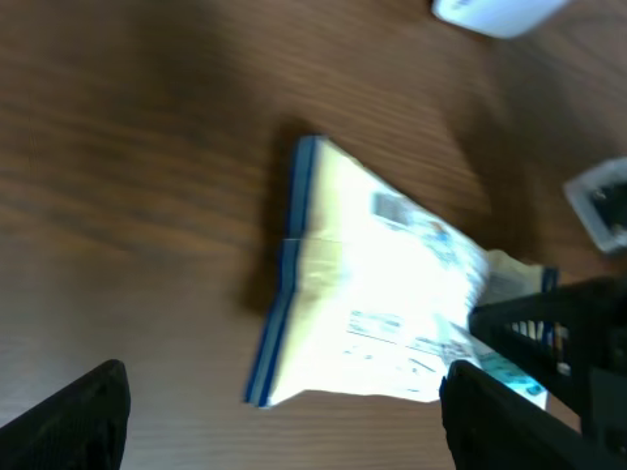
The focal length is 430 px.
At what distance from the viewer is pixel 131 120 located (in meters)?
0.215

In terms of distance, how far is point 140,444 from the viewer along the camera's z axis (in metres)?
0.205

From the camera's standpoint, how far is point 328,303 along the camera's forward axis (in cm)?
22.3

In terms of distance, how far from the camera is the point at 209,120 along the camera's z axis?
23.5 centimetres

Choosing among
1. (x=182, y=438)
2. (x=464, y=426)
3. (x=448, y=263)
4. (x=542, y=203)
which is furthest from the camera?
(x=542, y=203)

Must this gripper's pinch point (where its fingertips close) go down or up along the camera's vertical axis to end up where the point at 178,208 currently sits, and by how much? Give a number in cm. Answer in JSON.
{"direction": "up", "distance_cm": 4.8}

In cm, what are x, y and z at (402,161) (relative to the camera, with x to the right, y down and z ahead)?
(6.1, -5.1, 29.6)

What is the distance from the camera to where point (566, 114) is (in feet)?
1.260

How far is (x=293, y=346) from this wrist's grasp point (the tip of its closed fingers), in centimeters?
11.8

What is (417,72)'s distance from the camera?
0.309 meters

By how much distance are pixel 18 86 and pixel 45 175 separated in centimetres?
4.4

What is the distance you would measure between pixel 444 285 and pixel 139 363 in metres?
0.188

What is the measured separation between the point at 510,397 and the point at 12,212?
0.692ft

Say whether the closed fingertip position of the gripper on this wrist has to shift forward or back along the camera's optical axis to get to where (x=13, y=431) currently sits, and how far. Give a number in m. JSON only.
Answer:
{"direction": "back", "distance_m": 0.034}

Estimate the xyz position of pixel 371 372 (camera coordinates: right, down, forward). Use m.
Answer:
(0.031, 0.076, 0.236)

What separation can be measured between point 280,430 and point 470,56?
0.988ft

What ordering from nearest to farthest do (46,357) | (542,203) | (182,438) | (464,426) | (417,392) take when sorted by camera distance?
(464,426)
(46,357)
(182,438)
(417,392)
(542,203)

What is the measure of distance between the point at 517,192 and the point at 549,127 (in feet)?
0.239

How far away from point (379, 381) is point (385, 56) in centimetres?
21.4

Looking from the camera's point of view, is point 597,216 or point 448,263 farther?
point 448,263

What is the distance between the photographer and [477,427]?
0.077 m

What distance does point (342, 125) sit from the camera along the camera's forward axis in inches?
10.86

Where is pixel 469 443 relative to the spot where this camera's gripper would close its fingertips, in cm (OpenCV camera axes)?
(3.7, 0.5, -1.4)

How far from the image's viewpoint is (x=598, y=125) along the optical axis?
405 millimetres

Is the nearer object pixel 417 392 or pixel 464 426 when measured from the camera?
pixel 464 426

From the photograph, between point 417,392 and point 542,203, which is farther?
point 542,203

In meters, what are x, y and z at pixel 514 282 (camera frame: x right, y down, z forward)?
(0.136, 0.032, 0.298)
